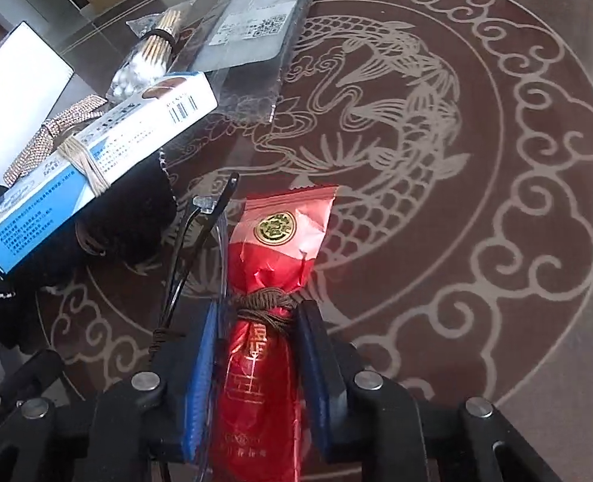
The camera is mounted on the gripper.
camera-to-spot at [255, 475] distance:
9 cm
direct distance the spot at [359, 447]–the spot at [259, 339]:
5 cm
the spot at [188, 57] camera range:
22 cm
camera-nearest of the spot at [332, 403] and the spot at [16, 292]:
The spot at [332, 403]
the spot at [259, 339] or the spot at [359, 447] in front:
The spot at [359, 447]
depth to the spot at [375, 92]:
16 cm
